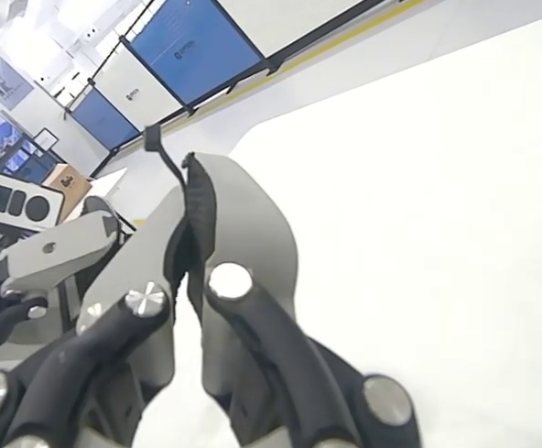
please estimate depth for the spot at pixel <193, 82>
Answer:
3947 mm
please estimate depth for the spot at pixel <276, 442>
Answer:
68 mm
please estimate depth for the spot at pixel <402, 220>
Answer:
364 mm
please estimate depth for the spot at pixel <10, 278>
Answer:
165 mm
